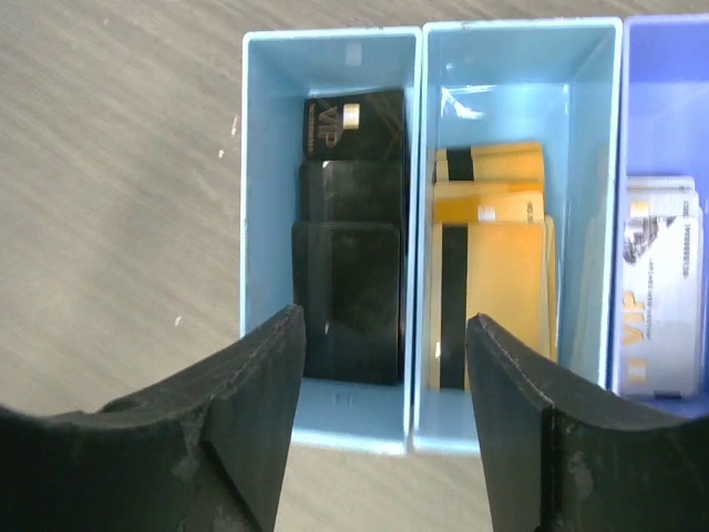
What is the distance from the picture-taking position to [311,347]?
0.26m

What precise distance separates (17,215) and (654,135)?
1.211 feet

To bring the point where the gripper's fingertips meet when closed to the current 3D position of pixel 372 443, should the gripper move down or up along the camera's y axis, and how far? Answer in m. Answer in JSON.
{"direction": "down", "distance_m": 0.054}

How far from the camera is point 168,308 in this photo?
0.29m

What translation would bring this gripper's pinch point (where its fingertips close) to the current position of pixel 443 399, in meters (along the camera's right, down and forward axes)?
(0.035, 0.048, 0.084)

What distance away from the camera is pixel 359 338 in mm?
250

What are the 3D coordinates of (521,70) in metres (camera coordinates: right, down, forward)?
(0.079, -0.093, 0.221)

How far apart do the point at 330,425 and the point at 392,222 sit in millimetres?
101

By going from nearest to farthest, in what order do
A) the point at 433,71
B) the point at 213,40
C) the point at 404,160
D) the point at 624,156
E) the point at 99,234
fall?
the point at 624,156, the point at 433,71, the point at 404,160, the point at 213,40, the point at 99,234

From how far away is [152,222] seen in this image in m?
0.29

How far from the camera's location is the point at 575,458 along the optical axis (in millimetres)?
60

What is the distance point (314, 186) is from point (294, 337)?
0.422ft

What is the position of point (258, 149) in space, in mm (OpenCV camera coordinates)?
(-41, -51, 211)

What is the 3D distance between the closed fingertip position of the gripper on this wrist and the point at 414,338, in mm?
53

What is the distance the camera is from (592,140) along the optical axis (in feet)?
0.64

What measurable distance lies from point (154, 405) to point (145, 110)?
255 mm

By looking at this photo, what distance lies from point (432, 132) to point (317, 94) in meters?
0.08

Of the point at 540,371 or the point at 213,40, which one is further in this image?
the point at 213,40

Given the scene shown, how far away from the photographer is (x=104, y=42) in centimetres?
29.1

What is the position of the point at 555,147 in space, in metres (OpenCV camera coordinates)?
(0.104, -0.061, 0.240)

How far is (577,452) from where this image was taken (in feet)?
0.19

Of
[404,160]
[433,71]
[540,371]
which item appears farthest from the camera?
[404,160]

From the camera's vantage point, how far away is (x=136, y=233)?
0.29 meters

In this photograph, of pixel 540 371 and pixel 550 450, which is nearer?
pixel 550 450

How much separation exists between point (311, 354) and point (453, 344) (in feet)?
0.25

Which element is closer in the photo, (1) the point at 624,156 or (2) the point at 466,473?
(1) the point at 624,156

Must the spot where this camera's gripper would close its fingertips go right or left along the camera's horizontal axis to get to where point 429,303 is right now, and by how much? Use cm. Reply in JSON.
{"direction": "right", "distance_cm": 2.8}
